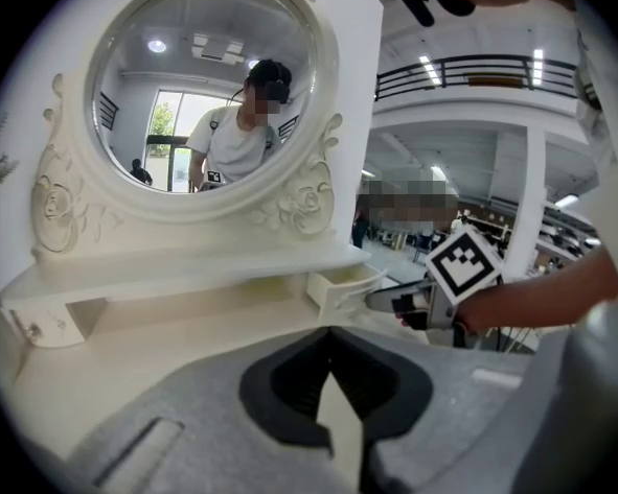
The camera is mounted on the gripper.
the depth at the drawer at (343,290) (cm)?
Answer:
Somewhere near 24.6 centimetres.
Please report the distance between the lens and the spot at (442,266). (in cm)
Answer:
Looks like 13.7 centimetres.
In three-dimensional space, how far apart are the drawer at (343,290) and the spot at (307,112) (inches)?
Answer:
They're about 14.5 inches apart.
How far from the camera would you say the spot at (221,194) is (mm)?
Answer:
The spot at (221,194) sits about 252 millimetres away.
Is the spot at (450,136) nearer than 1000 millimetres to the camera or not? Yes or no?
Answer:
No
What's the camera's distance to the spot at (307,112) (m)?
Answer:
The camera is 0.281 metres from the spot at (307,112).
